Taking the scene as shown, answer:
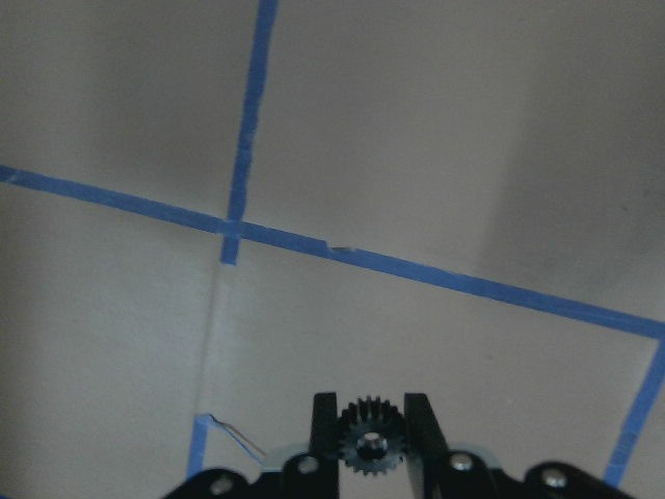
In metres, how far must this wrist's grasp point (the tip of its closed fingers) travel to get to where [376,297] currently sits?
0.120

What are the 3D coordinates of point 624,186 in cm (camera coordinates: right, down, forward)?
(14.6, -3.0, 24.4)

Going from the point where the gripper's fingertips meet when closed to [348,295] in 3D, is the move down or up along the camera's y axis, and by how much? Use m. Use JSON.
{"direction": "up", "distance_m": 0.032}

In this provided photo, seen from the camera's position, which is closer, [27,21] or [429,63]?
[429,63]

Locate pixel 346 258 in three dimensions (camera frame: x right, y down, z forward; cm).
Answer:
(0.4, 0.7, 27.2)

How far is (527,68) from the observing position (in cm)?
23.8

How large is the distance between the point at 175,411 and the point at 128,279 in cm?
9.1

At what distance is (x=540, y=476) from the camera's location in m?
0.105

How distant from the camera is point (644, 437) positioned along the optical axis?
0.272m

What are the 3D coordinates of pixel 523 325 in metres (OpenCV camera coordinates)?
(0.103, 0.044, 0.267)

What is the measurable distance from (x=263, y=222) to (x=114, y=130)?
0.100 meters

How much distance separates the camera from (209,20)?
25.3cm

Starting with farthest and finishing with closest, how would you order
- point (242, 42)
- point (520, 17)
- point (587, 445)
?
1. point (587, 445)
2. point (242, 42)
3. point (520, 17)

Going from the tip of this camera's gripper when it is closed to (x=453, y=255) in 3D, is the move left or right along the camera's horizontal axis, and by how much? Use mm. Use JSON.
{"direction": "right", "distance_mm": 52}

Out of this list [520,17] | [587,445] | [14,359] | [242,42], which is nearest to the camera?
[520,17]

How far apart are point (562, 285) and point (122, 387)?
27.6cm

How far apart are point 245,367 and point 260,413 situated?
0.104 feet

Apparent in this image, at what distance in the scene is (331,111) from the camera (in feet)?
0.837

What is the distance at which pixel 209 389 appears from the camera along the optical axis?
0.993ft

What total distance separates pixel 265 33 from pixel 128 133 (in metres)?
0.097

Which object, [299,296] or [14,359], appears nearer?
[299,296]

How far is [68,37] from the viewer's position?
0.871 feet

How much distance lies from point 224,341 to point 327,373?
0.066m

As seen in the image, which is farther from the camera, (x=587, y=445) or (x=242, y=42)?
(x=587, y=445)

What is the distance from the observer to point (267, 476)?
0.117m

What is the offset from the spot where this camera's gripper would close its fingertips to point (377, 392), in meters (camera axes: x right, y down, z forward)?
(0.013, 0.027, 0.128)

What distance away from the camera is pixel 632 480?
27.9 centimetres
